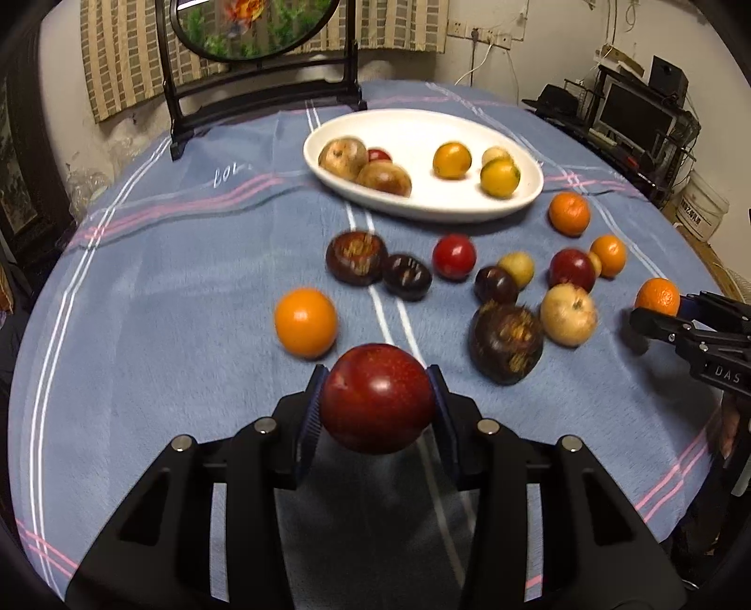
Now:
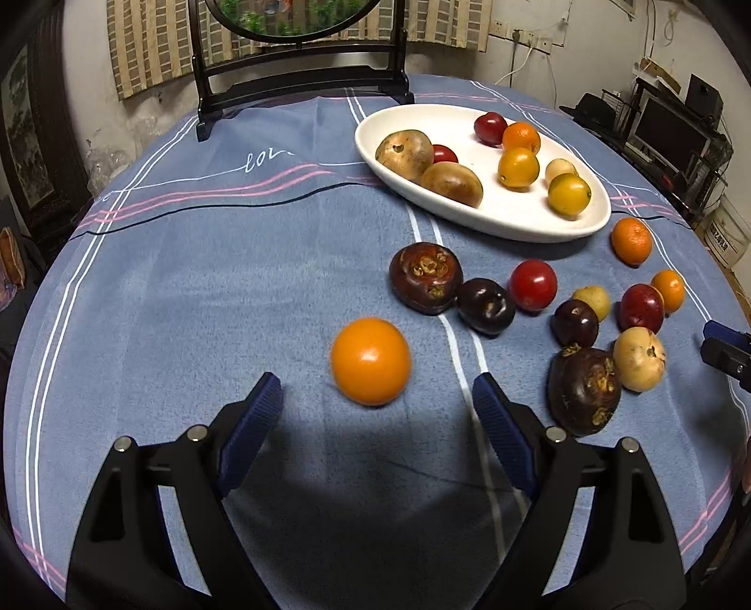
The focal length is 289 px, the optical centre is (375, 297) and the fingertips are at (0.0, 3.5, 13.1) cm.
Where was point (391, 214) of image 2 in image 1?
[331, 210]
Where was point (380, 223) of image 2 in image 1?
[323, 219]
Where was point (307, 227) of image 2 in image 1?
[263, 227]
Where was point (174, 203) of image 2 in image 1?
[154, 217]
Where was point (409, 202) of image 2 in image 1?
[346, 199]
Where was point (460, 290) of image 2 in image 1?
[383, 264]
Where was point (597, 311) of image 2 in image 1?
[518, 272]
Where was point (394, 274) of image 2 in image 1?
[329, 257]
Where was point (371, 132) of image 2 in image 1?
[318, 141]
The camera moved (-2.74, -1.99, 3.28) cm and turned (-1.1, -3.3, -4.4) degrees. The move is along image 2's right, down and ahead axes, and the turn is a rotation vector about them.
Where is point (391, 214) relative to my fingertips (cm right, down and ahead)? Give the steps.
Same point in image 1: (331, 210)
Lens distortion: small
Without the rotation = (331, 210) rotated by (1.1, 3.3, 4.4) degrees = (355, 202)
Parallax in x = 355 − 391 = -36 px
Pixels from centre = 355 − 375 = -20 px
Depth = (focal length × move right − pixels from centre × move ahead) / parallax = (289 × (-2.74) − (-20) × 3.28) / (-36) = (-791.86 − (-65.6)) / (-36) = -726.26 / (-36) = 20.2 cm
Right of the camera ≈ 1.1 cm
Down from the camera ≈ -6.0 cm
Offset = (right, down, depth) − fingertips = (1.1, -6.0, 20.2) − (0.0, 3.5, 13.1) = (1.1, -9.5, 7.1) cm
Between the fingers? no
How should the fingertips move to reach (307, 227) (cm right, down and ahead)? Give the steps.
Same point in image 1: (263, 227)
Lens distortion: too large to triangulate
Depth ≈ 19.4 cm
Right of the camera ≈ -4.8 cm
Down from the camera ≈ -4.9 cm
Offset = (right, down, depth) − fingertips = (-4.8, -4.9, 19.4) − (0.0, 3.5, 13.1) = (-4.8, -8.4, 6.3) cm
Between the fingers? no
